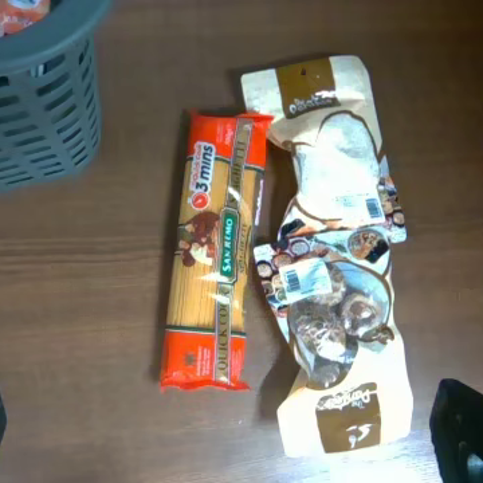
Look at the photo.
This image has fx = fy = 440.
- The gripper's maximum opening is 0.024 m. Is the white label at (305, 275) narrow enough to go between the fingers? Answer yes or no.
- no
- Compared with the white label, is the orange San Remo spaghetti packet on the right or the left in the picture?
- left
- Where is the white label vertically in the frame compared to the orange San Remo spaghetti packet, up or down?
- down
